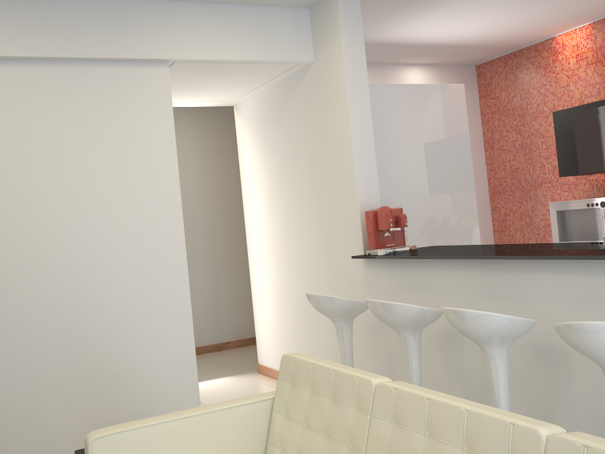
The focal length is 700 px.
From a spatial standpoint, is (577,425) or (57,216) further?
(57,216)

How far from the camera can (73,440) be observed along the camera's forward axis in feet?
15.6

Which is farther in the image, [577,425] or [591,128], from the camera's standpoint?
[591,128]

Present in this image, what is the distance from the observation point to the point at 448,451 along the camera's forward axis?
201cm

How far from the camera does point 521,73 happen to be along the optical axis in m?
7.78

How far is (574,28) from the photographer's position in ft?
23.2

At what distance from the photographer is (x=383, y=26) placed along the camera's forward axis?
20.7ft

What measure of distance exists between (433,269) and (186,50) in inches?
94.4

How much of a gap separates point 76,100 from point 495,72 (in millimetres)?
5141

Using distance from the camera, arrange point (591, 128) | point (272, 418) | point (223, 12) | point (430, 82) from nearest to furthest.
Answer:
point (272, 418) → point (223, 12) → point (591, 128) → point (430, 82)

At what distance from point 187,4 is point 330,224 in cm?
199

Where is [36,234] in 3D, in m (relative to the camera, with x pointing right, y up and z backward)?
(-1.78, -0.05, -4.71)

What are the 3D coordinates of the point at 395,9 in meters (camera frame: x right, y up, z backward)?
(0.78, 1.83, -5.81)

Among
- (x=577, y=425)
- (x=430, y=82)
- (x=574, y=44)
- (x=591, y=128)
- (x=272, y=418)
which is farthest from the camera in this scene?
(x=430, y=82)

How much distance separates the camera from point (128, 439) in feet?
9.26

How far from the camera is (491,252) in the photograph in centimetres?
403

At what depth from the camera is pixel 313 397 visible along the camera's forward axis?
2.78 metres

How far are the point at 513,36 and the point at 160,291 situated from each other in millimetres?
4533

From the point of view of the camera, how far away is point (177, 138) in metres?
8.69

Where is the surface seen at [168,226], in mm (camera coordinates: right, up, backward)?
(-972, 7, -5096)

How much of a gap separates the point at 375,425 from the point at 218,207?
6.72m

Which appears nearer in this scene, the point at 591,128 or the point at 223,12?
the point at 223,12

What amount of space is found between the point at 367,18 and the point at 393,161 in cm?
139
